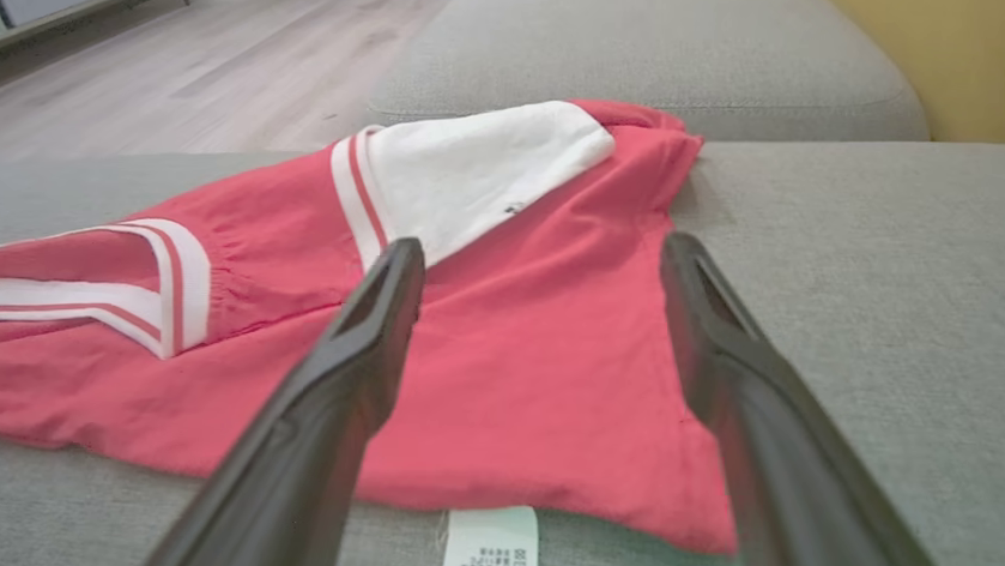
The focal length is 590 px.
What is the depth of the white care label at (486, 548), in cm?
16.2
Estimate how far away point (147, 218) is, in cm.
26.8
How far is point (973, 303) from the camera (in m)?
0.227
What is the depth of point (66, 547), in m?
0.168
